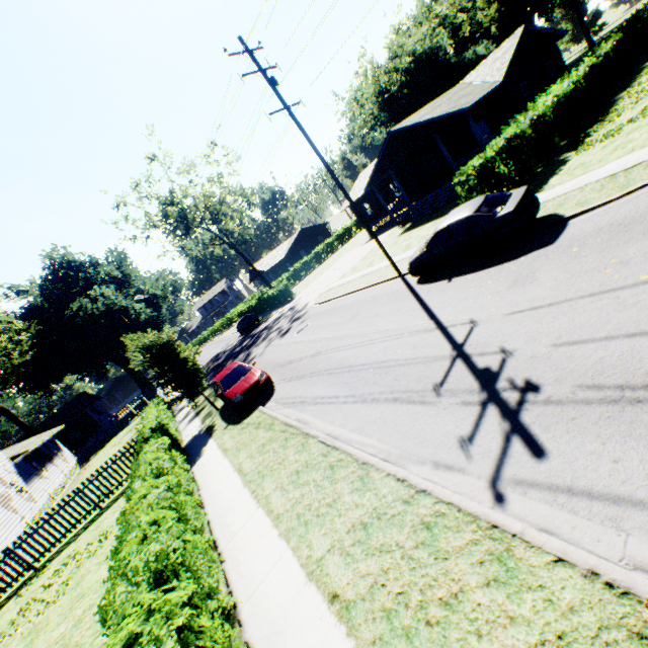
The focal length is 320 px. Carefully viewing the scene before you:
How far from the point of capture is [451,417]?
5.86 metres

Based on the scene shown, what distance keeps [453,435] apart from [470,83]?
3123cm

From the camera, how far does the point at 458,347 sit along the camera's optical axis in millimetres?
7523

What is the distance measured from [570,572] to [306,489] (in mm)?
4594

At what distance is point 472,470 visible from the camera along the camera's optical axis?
4.72m

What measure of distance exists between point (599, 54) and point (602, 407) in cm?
2784

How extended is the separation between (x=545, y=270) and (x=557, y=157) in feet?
37.8

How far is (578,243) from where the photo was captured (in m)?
7.91

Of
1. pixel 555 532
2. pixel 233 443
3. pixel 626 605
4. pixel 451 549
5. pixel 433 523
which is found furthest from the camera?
pixel 233 443

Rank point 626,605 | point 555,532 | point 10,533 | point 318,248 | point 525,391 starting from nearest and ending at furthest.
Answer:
point 626,605 < point 555,532 < point 525,391 < point 10,533 < point 318,248

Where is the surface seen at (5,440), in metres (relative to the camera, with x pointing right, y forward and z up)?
(-69.35, 70.56, -25.47)

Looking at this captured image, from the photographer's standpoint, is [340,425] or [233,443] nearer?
[340,425]

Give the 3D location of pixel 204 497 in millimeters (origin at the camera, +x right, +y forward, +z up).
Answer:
(-3466, 9359, -5016)

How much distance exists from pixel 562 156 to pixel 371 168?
26.7 meters

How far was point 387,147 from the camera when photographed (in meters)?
25.6

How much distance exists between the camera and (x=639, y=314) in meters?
5.06

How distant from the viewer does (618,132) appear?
12.5 metres

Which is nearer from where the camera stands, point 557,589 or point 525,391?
point 557,589

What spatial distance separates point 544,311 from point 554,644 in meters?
5.50

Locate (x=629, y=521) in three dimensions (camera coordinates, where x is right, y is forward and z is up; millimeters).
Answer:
(2990, 3174, -1939)

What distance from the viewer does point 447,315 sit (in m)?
9.23

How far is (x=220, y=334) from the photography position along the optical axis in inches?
2662
